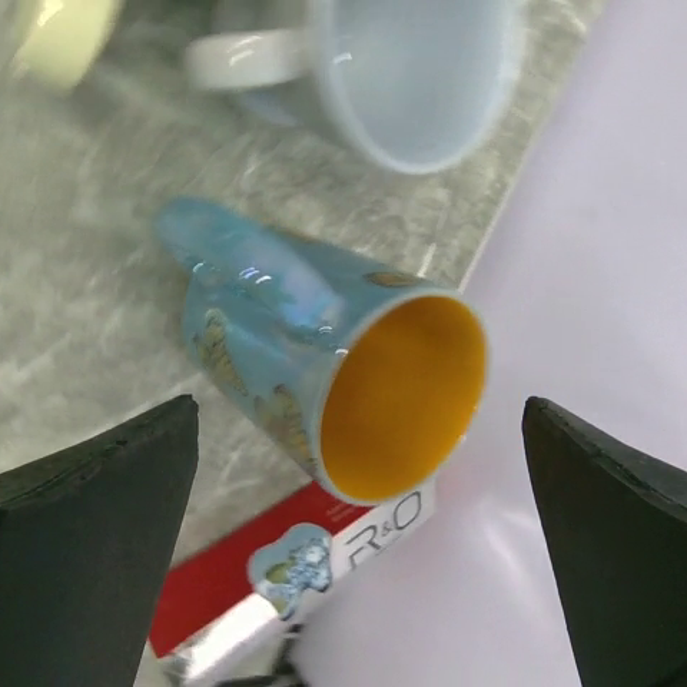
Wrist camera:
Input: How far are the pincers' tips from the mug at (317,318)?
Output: about 3.8cm
